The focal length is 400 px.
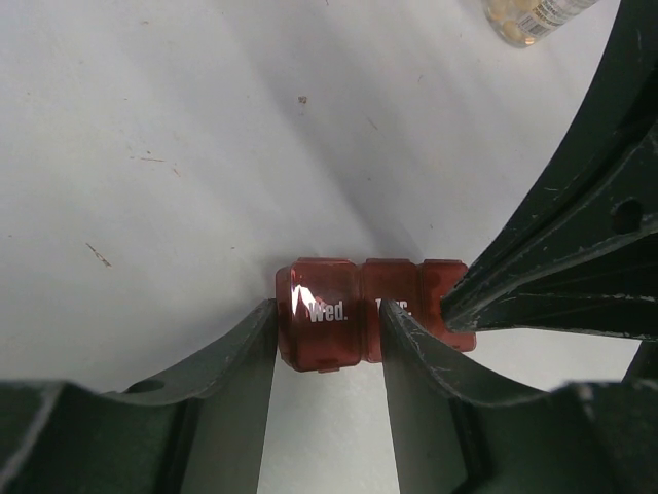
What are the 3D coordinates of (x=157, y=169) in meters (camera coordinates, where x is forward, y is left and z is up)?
(0.147, 0.064, 0.030)

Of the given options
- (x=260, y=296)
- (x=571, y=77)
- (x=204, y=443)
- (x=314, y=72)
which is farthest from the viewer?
(x=571, y=77)

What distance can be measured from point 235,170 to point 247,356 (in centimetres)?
8.7

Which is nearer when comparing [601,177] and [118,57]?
[601,177]

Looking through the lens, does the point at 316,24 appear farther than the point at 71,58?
Yes

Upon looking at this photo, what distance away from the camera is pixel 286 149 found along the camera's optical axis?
6.78 inches

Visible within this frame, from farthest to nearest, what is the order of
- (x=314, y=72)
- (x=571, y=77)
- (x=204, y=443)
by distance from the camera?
(x=571, y=77) → (x=314, y=72) → (x=204, y=443)

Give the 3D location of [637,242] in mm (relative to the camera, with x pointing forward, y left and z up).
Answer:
(117, -90, 2)

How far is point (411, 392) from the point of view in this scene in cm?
9.5

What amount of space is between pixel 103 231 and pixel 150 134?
0.040 meters

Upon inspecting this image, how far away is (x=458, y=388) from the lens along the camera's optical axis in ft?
0.251

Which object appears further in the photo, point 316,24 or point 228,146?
point 316,24

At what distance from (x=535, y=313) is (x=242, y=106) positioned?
0.461 feet

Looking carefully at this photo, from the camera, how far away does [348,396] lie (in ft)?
0.550

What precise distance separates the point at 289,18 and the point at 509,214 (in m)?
0.157

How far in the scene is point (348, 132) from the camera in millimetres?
188

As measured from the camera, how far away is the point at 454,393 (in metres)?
0.073

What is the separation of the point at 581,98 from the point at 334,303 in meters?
0.260

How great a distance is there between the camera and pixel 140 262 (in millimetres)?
140

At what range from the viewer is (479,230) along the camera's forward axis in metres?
0.218

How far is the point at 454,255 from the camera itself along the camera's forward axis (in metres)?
0.207

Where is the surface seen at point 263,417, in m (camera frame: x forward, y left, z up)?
(0.123, 0.021, -0.051)

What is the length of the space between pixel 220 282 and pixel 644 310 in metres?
0.149
